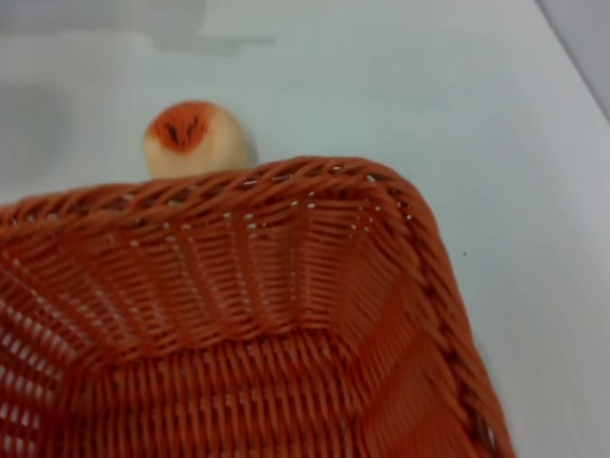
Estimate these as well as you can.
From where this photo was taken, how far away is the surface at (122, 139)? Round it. 41cm
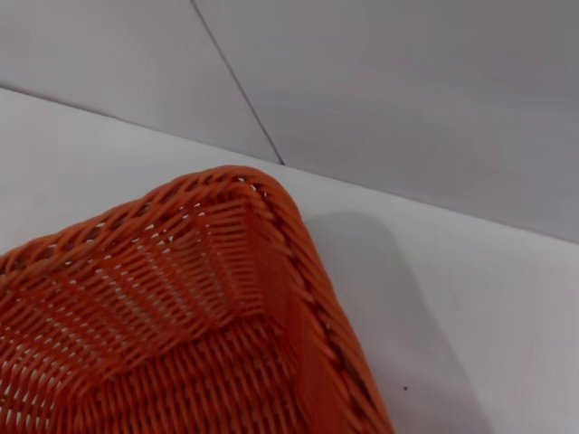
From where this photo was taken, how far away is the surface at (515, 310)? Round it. 29cm
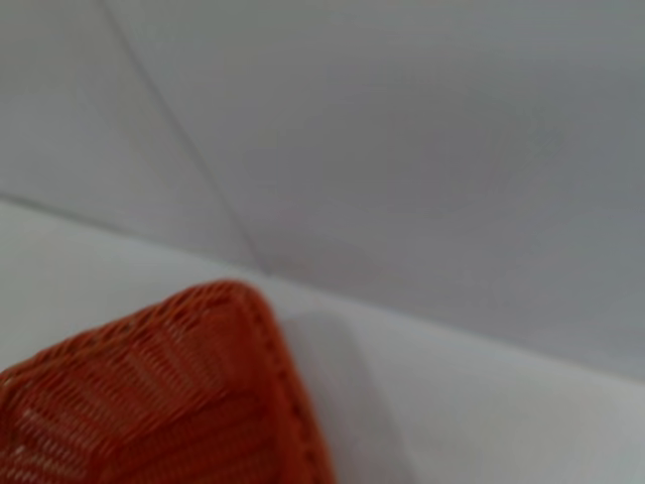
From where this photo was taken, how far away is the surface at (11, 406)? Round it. 40cm
